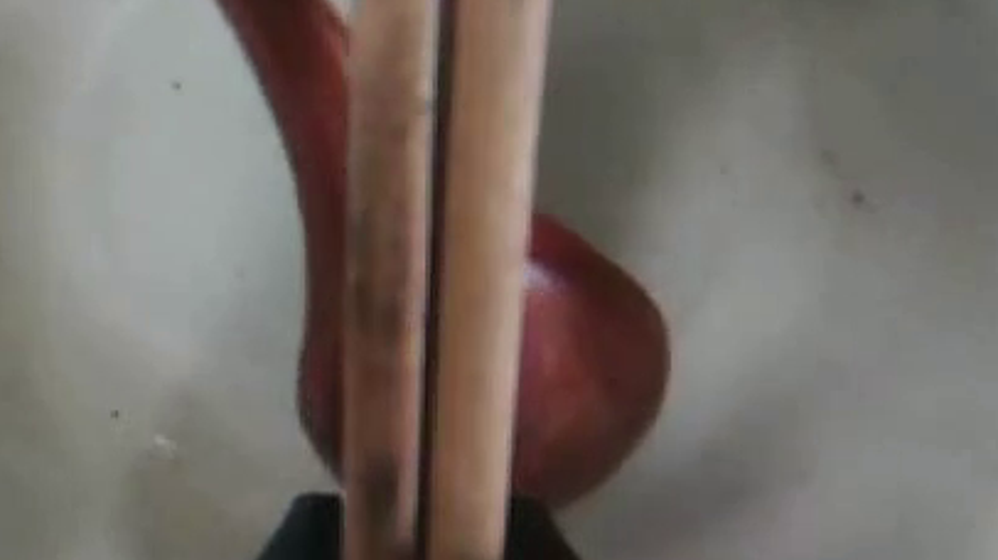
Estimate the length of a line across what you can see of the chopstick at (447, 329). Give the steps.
Physical size ~ 1.3 cm
Edge pixels: (347, 327), (519, 332)
Size in the image = sqrt((519 - 347)**2 + (332 - 327)**2) = 172 px
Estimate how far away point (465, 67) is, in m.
0.09
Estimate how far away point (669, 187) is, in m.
0.15
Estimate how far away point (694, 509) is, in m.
0.15
